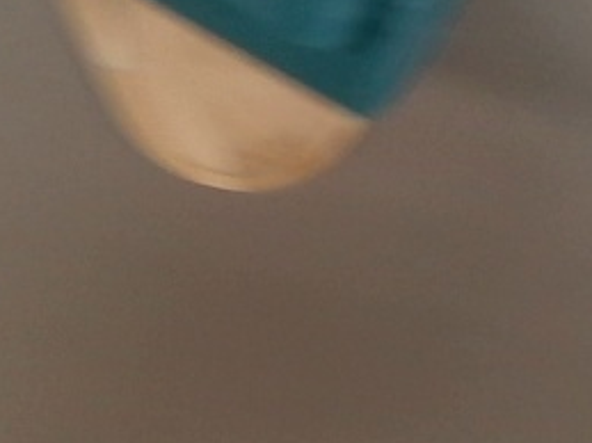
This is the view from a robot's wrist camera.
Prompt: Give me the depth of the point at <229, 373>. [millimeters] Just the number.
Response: 555

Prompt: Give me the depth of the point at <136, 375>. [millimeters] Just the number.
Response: 551

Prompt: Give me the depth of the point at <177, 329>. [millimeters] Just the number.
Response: 543

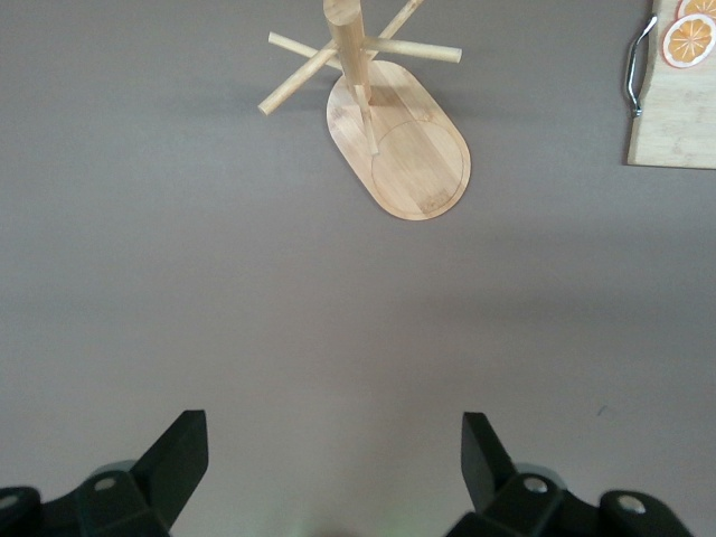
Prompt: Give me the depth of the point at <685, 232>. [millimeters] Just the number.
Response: 581

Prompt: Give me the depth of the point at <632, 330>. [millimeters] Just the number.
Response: 610

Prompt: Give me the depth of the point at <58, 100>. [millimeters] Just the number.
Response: 581

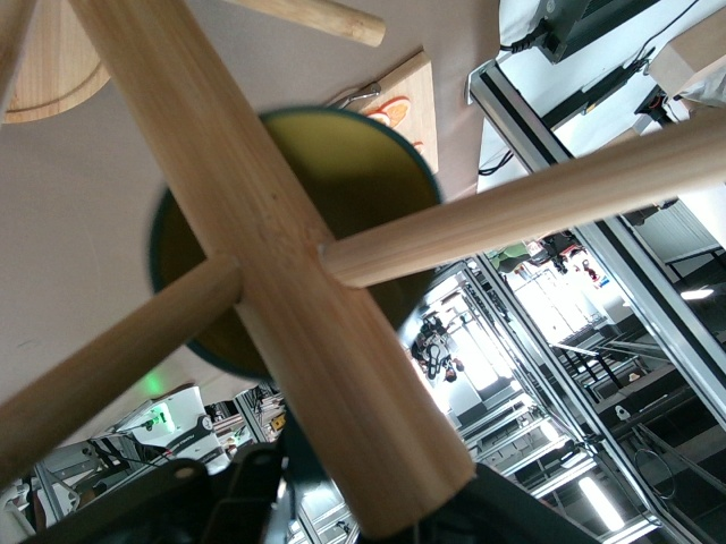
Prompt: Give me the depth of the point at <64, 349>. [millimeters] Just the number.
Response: 610

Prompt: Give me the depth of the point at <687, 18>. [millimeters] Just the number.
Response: 916

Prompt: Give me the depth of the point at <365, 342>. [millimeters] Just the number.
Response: 79

